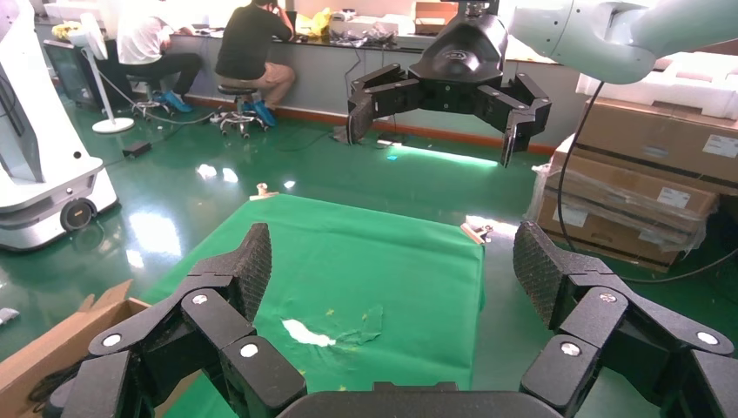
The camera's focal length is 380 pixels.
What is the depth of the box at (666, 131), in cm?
162.4
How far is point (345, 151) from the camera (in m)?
3.064
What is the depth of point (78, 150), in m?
2.037
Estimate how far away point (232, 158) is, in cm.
295.4
